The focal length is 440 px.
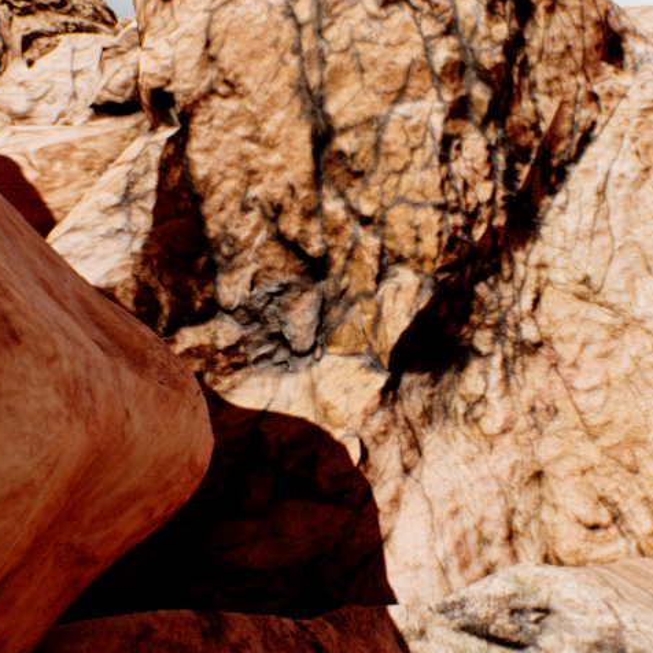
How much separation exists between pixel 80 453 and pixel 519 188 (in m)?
15.8

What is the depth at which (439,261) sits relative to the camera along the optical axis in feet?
46.4

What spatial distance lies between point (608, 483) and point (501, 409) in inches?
153

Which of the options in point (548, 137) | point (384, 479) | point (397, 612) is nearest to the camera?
point (397, 612)

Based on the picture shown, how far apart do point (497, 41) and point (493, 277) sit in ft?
25.7

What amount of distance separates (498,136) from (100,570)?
16349mm

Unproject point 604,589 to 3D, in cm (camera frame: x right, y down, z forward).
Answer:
(641, 606, 945)

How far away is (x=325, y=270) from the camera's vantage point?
16.3m

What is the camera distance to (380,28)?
14.9m

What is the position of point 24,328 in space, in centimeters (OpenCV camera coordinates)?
(-186, 2, 285)

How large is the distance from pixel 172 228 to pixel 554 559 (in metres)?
17.0

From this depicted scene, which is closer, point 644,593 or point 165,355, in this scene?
point 165,355

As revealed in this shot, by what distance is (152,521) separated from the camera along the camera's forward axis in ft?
24.1

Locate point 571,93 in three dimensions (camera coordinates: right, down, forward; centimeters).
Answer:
(918, -866, 1623)

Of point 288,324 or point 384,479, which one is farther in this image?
point 288,324

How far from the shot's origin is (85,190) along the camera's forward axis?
1891cm

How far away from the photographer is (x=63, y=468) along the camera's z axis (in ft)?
10.6

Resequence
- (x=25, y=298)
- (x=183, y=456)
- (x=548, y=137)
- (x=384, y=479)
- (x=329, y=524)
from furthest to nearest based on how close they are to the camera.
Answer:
(x=548, y=137) > (x=384, y=479) > (x=329, y=524) > (x=183, y=456) > (x=25, y=298)

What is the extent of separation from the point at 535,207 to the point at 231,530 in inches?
595

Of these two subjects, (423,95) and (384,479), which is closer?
(384,479)

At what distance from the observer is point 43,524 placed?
143 inches

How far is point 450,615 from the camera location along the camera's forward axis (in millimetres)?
9785

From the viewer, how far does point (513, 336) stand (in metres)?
14.8
